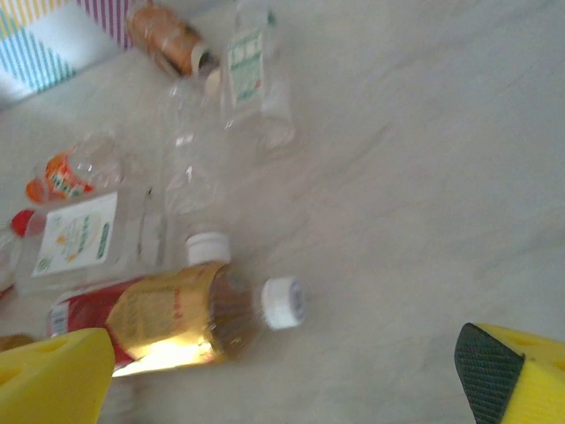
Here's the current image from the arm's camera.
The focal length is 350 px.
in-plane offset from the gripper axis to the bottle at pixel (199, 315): 4.8 cm to the left, then 6.9 cm down
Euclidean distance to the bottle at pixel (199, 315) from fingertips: 12.0 cm
